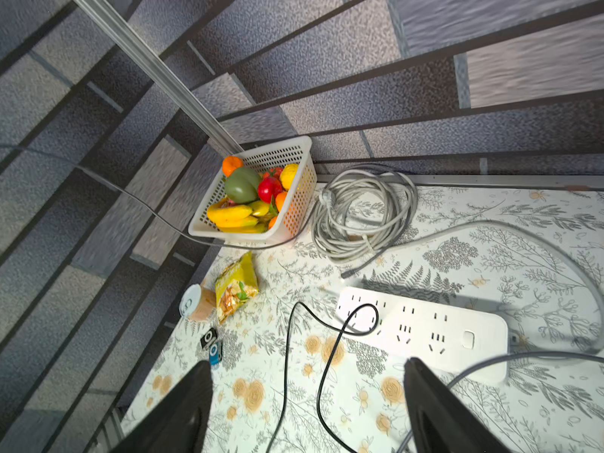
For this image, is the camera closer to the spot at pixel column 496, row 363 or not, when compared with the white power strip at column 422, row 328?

yes

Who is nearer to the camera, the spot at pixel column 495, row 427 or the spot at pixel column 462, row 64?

the spot at pixel column 495, row 427

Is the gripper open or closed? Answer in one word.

Open

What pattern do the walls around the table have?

A grey brick pattern

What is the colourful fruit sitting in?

A white plastic basket

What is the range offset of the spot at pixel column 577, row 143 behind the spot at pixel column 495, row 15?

around 6.1 cm

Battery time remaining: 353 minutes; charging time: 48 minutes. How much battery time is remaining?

353 minutes

